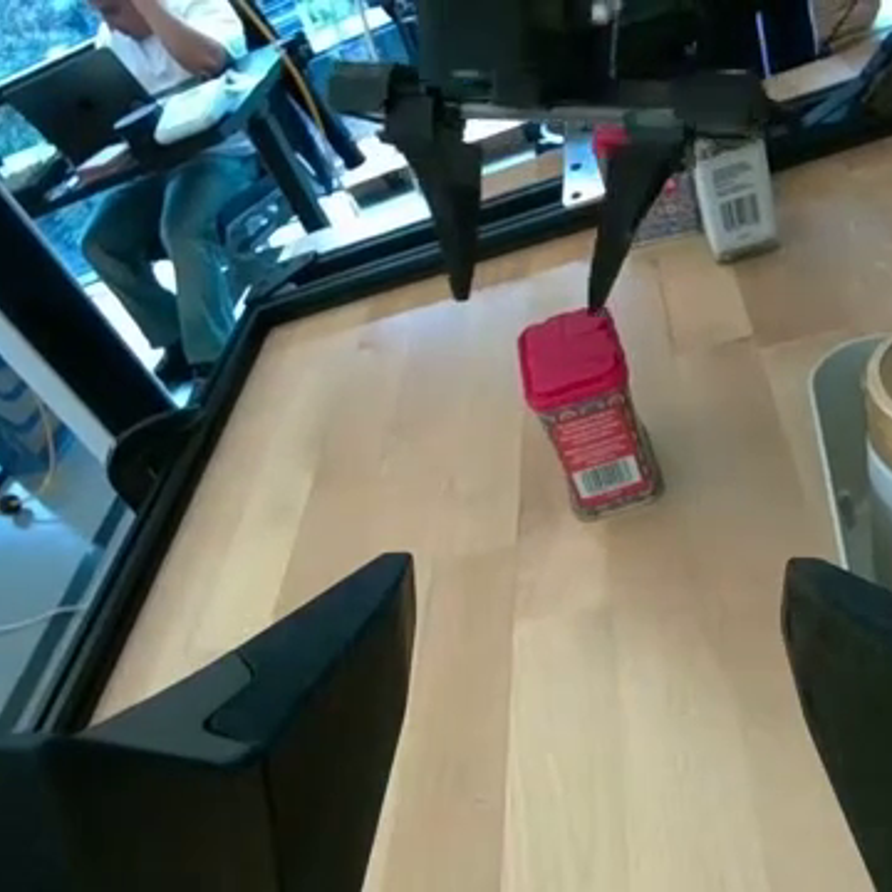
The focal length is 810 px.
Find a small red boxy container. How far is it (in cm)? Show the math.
Pixel: (573, 355)
Endpoints: (556, 315), (615, 510)
Apparent size = √((615 - 556)² + (510 - 315)²) = 204 px
True size ≈ 9.8 cm
Depth = focal length × true size / apparent size = 810 × 9.8 / 204 = 38.9 cm
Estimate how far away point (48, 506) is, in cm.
246.1
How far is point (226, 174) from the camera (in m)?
2.316
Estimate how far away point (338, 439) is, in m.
0.532
